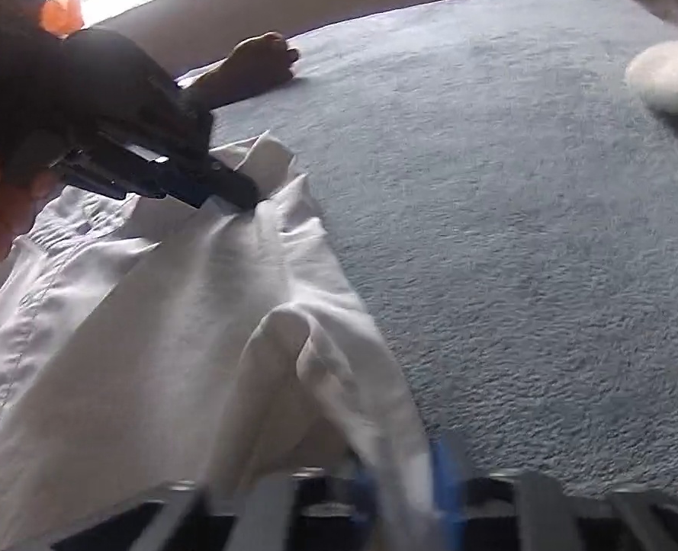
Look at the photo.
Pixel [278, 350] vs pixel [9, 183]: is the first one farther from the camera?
No

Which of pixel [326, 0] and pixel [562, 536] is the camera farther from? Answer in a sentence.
Checking pixel [326, 0] against pixel [562, 536], the farther from the camera turns out to be pixel [326, 0].

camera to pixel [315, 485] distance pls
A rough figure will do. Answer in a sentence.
The image puts pixel [315, 485] at a depth of 4 inches.

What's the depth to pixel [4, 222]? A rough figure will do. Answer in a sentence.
The camera is separated from pixel [4, 222] by 8 inches.

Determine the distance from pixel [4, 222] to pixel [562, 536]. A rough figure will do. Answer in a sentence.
The actual distance between pixel [4, 222] and pixel [562, 536] is close to 9 inches.

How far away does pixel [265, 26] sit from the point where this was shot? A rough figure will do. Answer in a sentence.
Pixel [265, 26] lies at roughly 55 inches from the camera.

